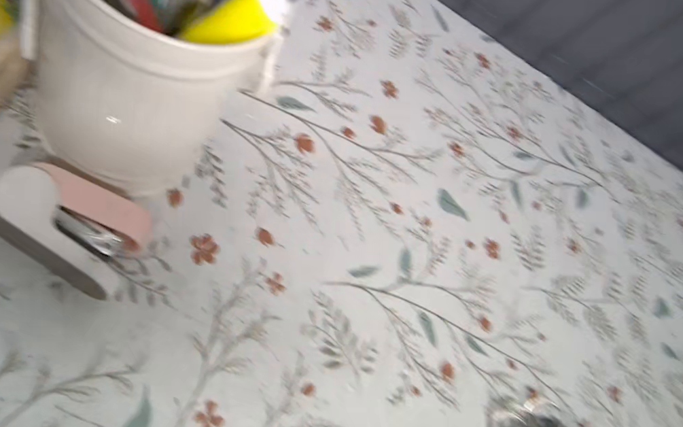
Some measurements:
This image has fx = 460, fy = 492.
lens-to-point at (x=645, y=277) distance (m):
0.499
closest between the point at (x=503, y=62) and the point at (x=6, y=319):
point at (x=6, y=319)
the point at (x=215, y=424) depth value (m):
0.215
